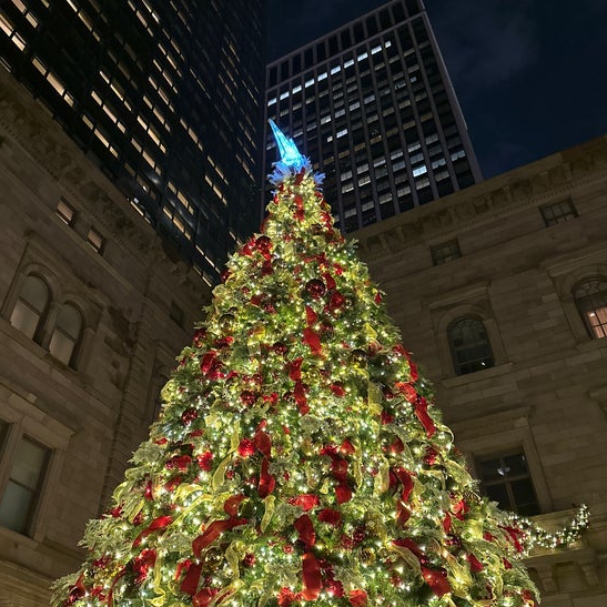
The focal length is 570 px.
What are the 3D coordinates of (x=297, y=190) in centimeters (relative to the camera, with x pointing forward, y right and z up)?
(1214, -12, 242)

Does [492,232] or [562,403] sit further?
[492,232]

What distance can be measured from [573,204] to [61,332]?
17386 millimetres

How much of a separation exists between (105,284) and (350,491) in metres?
15.1

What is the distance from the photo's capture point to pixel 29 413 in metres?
14.4

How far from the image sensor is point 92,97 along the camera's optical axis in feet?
118

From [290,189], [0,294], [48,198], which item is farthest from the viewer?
[48,198]

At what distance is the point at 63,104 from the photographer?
32840 millimetres

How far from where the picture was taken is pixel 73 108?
3369cm

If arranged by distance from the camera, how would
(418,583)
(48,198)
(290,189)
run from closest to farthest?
(418,583) → (290,189) → (48,198)

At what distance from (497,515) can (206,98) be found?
2253 inches

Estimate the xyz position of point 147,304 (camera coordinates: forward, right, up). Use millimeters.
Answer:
(21006, -5799, -39)

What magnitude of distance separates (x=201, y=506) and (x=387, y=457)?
94.1 inches

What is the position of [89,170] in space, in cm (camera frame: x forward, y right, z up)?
(1940, -736, 457)

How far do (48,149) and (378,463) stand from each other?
1611 cm

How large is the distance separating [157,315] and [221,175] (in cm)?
3691

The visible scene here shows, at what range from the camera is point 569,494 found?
1426cm

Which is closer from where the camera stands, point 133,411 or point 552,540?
point 552,540

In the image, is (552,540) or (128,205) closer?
(552,540)

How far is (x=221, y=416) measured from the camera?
299 inches

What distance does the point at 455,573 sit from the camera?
6358 millimetres

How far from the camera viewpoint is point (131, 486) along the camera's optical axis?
25.6 ft

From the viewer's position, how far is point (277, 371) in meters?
8.05
